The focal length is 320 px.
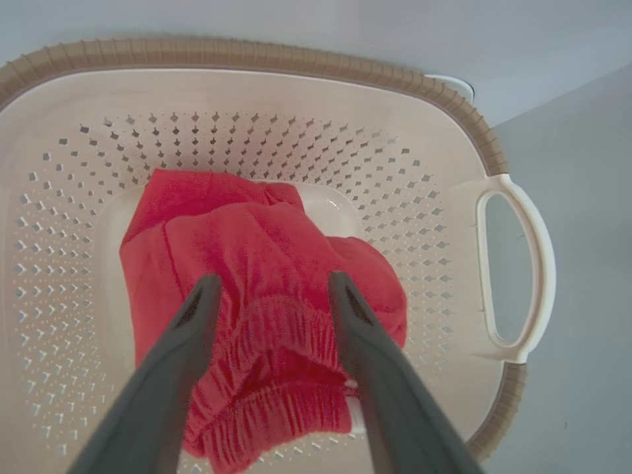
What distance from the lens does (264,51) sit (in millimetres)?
133

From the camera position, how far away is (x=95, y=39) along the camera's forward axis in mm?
113

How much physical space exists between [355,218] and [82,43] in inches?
8.12

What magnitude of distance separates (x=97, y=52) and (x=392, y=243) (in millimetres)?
207

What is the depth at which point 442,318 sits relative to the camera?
0.713ft

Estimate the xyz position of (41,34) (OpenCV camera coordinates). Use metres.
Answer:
(-0.107, -0.080, 0.106)

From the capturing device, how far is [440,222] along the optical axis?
0.211 m

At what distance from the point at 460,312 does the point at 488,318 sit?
1.7 cm

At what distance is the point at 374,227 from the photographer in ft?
0.826

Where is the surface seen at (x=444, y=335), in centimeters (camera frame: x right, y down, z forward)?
(8.1, 6.3, 21.6)

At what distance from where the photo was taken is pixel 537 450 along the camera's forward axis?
435mm

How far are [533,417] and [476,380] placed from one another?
33.5 cm

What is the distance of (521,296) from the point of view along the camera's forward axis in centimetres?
42.9

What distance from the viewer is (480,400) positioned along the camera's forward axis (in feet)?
0.621

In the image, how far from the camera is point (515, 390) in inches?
7.03

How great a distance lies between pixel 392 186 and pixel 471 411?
0.465 ft

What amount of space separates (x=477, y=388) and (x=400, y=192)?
4.92 inches

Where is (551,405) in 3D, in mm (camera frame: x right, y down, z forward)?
(304, 218, 444)
